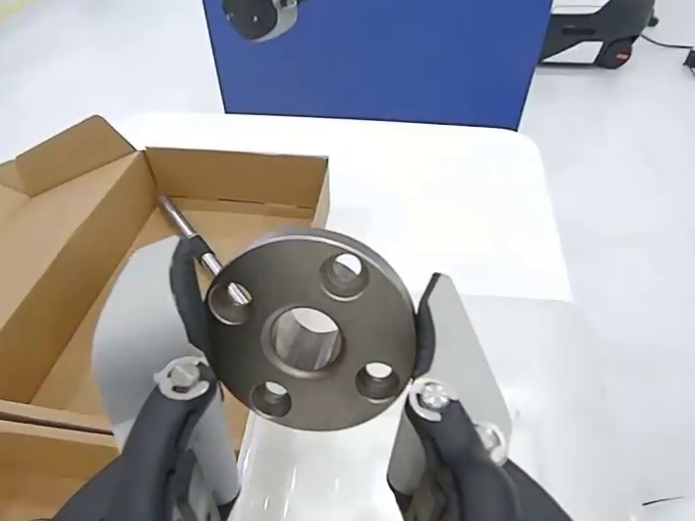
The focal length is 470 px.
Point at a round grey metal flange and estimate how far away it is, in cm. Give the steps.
Pixel: (318, 349)
Opposite edges: (305, 229), (318, 430)
Span in pixels = √((318 − 305)² + (430 − 229)²) = 201 px
True span ≈ 5.6 cm
Depth = focal length × true span ÷ span in pixels = 470 × 5.6 ÷ 201 = 13.1 cm
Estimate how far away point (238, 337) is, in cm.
12.8
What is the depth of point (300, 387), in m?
0.127
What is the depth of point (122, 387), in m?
0.101
